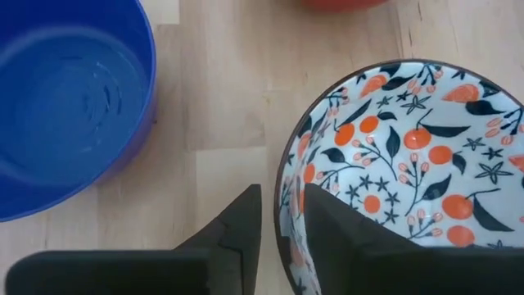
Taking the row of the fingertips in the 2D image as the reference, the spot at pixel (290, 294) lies below it.
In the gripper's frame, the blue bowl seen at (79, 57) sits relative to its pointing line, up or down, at 5cm up.
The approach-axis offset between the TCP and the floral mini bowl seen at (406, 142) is 3cm.
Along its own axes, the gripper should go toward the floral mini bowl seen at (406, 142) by 6cm to the right and 1cm up.
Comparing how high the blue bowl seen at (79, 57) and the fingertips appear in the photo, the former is higher.
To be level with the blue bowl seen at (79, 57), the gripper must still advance 6cm.
